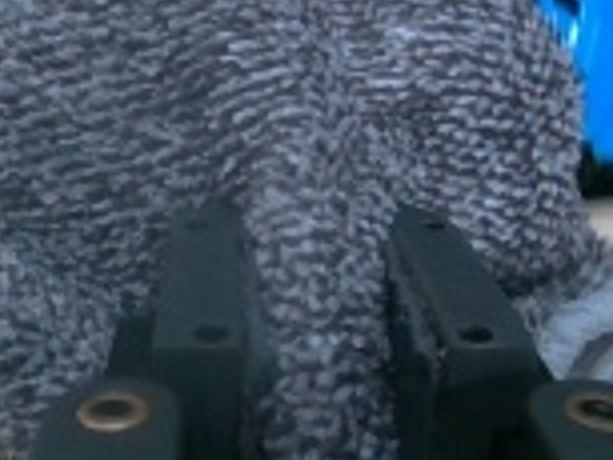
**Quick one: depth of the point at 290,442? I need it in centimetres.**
7.9 cm.

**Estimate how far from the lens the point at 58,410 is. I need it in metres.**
0.064 m.

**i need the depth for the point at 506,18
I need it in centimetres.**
10.2 cm.

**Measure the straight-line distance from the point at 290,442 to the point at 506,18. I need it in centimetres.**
5.5 cm.

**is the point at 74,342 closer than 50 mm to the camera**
No.

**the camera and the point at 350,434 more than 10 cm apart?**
No.

